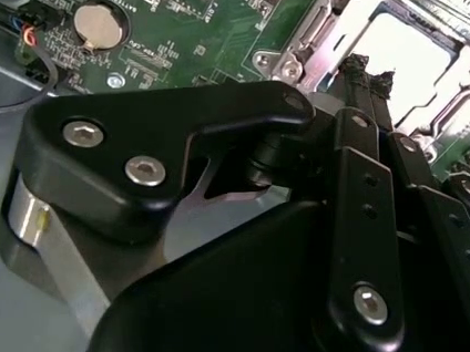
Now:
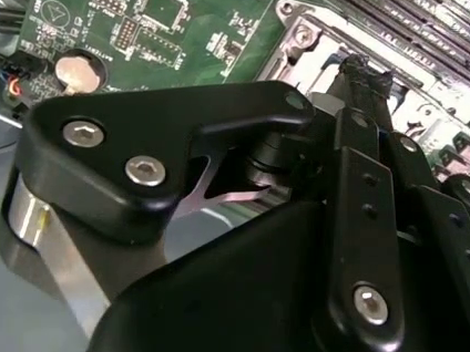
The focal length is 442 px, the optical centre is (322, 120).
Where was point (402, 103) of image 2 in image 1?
[456, 61]
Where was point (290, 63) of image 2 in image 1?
[335, 13]
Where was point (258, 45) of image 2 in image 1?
out of view
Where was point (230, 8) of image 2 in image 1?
out of view
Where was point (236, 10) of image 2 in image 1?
out of view
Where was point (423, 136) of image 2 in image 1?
out of view
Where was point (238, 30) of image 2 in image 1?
out of view
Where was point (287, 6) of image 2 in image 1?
out of view
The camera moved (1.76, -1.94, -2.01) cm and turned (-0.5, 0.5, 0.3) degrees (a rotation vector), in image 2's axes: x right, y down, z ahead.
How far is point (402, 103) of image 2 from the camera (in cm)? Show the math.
Same point in image 1: (456, 61)
Lens distortion: small
Corrected for the turn = (456, 61) rotated by (0.5, -0.5, -0.3) degrees = (452, 57)
Disparity in x = 452 - 402 = 50 px
Pixels from centre = 452 - 322 = 130 px
Depth = (focal length × move right - pixels from centre × move ahead) / disparity = (442 × 1.76 - 130 × (-2.01)) / 50 = (777.92 - (-261.3)) / 50 = 1039.22 / 50 = 20.8 cm
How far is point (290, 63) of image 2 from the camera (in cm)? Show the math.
Same point in image 1: (335, 13)
Lens distortion: small
Corrected for the turn = (335, 13) rotated by (0.5, -0.5, -0.3) degrees = (331, 9)
Disparity in y = 9 - 63 = -54 px
Pixels from centre = 9 - 120 = -111 px
Depth = (focal length × move down - pixels from centre × move ahead) / disparity = (442 × (-1.94) - (-111) × (-2.01)) / (-54) = (-857.48 - 223.11) / (-54) = -1080.59 / (-54) = 20.0 cm
